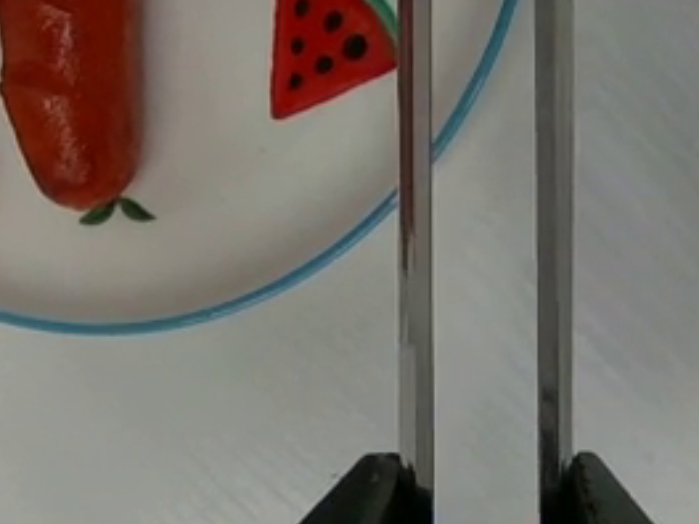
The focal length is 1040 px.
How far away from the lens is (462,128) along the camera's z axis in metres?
0.240

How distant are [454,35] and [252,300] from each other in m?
0.073

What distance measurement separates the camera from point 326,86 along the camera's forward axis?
0.239 metres

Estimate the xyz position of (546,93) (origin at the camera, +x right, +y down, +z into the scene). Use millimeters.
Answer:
(45, -38, 234)

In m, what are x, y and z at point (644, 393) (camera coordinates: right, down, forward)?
(0.069, 0.031, 0.236)

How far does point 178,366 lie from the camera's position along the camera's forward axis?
0.266 metres

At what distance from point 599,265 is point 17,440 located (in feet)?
0.520

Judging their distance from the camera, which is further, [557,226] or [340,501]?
[557,226]

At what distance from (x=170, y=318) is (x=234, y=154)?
0.133 ft

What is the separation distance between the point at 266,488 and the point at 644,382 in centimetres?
9.9

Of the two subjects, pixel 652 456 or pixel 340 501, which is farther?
pixel 652 456

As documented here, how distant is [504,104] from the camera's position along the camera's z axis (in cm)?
23.7

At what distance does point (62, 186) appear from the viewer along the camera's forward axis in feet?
0.777

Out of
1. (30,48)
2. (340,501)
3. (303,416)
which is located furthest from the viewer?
(303,416)

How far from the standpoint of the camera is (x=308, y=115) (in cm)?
24.1

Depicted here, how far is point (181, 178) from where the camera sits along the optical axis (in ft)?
0.824

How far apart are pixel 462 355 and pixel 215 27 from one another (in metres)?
0.094

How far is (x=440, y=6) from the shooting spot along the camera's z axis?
0.229 meters

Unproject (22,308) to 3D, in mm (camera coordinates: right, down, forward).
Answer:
(-77, 11, 256)

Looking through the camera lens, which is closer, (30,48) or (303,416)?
(30,48)

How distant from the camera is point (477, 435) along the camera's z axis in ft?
0.808

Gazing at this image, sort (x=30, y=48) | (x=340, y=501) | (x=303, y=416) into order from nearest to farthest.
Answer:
(x=340, y=501) < (x=30, y=48) < (x=303, y=416)

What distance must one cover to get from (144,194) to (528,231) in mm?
91
